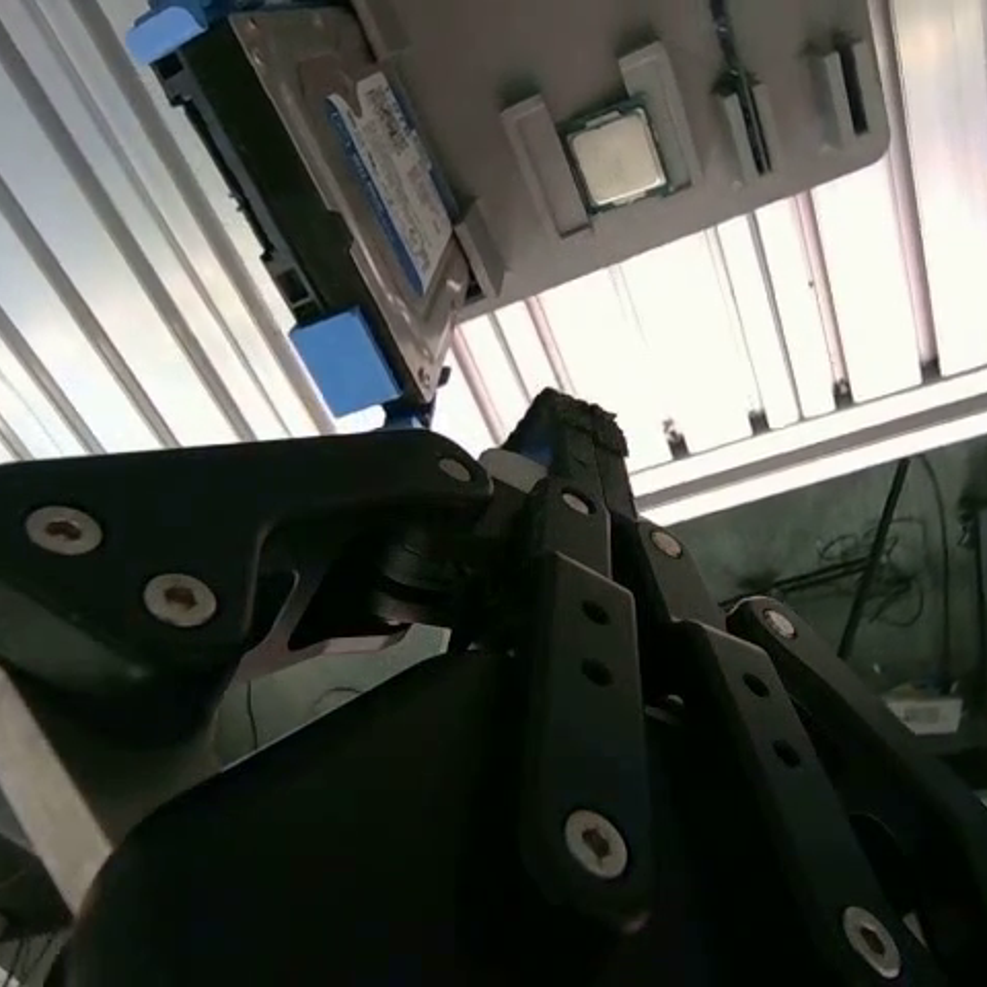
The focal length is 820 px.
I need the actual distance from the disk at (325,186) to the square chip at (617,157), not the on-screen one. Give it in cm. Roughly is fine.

16 centimetres or so.

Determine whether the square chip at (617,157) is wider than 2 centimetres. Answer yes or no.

yes

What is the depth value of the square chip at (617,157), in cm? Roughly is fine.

Maybe 32 centimetres.

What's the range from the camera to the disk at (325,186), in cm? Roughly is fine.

Approximately 20 centimetres.

